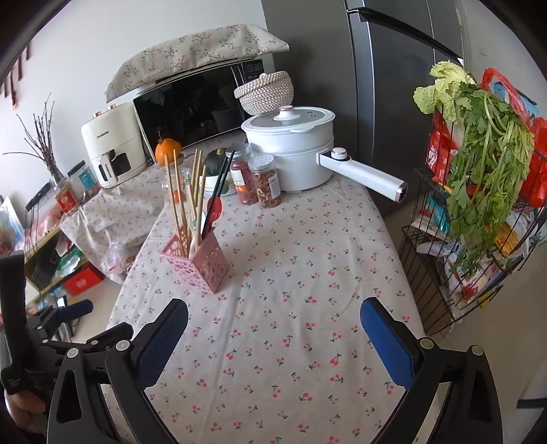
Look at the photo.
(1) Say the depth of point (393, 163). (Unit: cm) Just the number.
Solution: 63.0
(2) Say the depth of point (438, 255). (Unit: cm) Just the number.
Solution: 37.1
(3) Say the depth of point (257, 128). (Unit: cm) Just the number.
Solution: 41.7
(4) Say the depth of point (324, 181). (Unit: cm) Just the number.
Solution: 51.7
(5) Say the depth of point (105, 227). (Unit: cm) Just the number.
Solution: 63.6
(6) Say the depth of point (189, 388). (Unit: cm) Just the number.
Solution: 23.7
